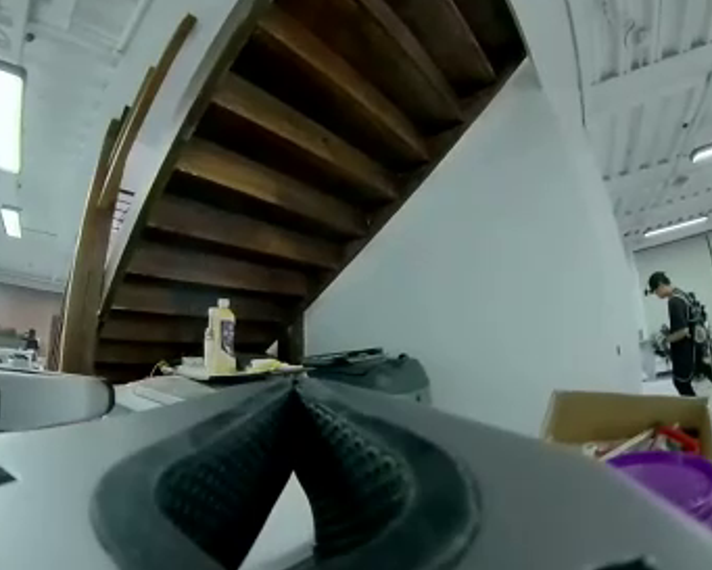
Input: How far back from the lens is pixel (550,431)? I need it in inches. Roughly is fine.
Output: about 40 inches
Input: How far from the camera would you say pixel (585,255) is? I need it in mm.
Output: about 1331 millimeters
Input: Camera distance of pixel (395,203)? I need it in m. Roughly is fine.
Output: about 1.80 meters
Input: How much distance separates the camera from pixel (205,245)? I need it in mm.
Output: about 1485 millimeters
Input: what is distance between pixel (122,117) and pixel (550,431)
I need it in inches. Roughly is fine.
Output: about 97 inches
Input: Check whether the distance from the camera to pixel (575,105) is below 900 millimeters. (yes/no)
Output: no
